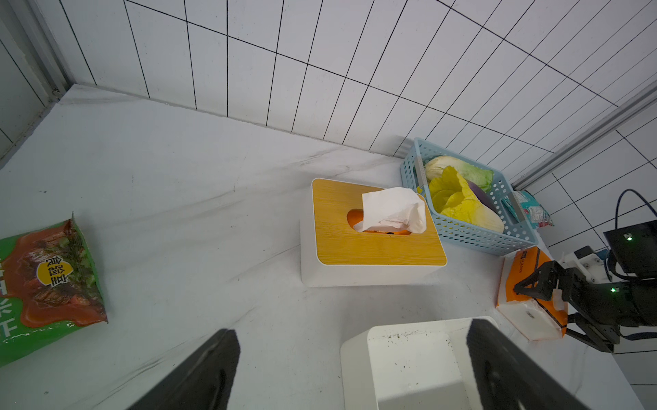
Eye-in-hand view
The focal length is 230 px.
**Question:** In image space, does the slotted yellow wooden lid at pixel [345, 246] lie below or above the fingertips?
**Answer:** above

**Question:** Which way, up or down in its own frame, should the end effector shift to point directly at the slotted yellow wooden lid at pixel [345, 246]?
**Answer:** down

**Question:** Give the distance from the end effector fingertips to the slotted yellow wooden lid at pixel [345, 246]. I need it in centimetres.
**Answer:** 20.5 centimetres

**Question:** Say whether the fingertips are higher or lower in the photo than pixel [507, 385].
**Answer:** higher

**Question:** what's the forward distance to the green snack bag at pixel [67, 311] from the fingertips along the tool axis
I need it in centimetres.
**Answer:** 9.0 centimetres

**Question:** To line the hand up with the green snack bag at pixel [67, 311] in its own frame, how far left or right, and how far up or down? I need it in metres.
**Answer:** 0.257 metres to the left, 0.092 metres down

